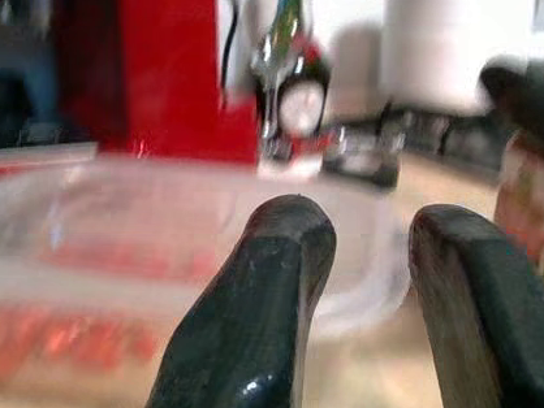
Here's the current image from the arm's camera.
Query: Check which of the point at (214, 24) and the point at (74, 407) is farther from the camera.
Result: the point at (214, 24)
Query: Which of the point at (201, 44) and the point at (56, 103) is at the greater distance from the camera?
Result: the point at (56, 103)
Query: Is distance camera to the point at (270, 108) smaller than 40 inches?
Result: yes
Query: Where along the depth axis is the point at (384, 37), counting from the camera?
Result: 26.1 inches
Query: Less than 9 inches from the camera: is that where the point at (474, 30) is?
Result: no
